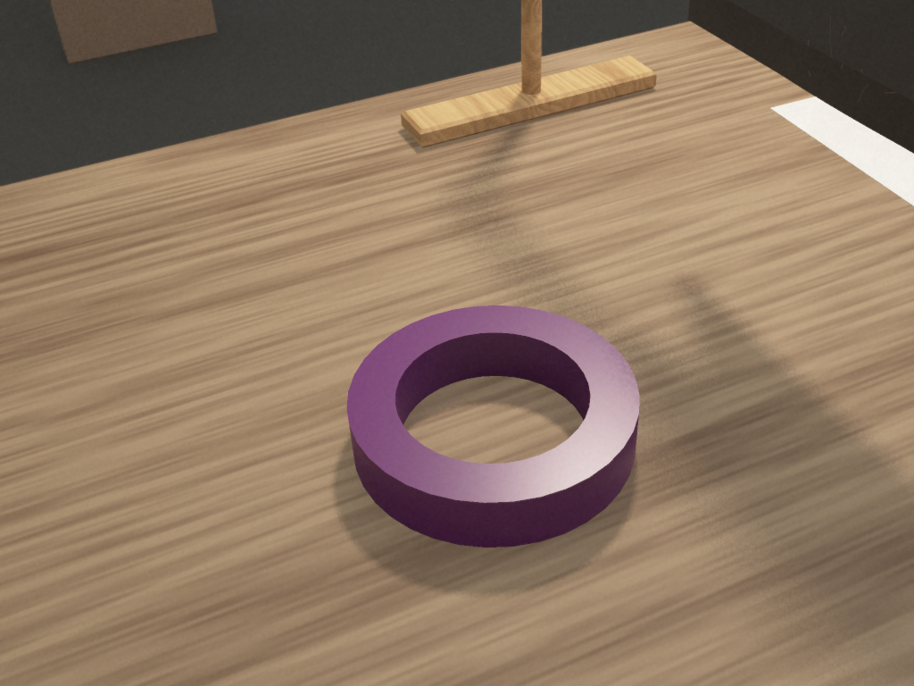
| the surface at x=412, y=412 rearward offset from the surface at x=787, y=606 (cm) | 8.3 |
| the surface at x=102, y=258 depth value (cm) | 53.9 |
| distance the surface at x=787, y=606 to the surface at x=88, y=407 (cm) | 29.2 |
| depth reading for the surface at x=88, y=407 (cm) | 45.0 |
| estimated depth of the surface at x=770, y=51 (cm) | 44.5 |
